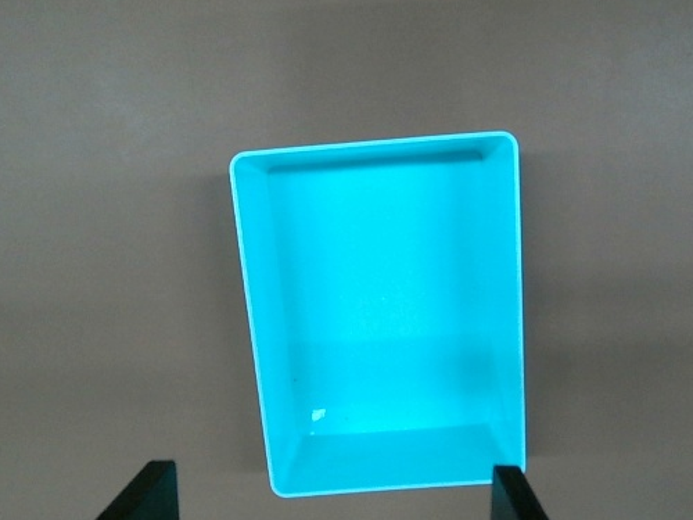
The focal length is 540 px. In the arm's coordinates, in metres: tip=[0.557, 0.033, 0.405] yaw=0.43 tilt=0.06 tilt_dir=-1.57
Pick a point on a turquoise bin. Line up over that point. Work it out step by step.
Turquoise bin: pixel (379, 247)
Where the gripper would land: (370, 273)
Error right in the picture ~ 0.010 m
Error up in the picture ~ 0.026 m
Picture right, in the arm's axes = (cos(yaw), sin(yaw)) = (cos(0.43), sin(0.43)) = (0.909, 0.417)
Picture up, in the arm's axes = (-sin(yaw), cos(yaw)) = (-0.417, 0.909)
Move = error right * picture right + error up * picture up = 0.010 * (0.909, 0.417) + 0.026 * (-0.417, 0.909) = (-0.002, 0.028) m
Target = tip + move = (0.557, 0.033) + (-0.002, 0.028) = (0.555, 0.061) m
Length of the move = sqrt((-0.002)**2 + 0.028**2) = 0.028 m
Lined up already (within 0.02 m)? 0.028 >= 0.02, so no
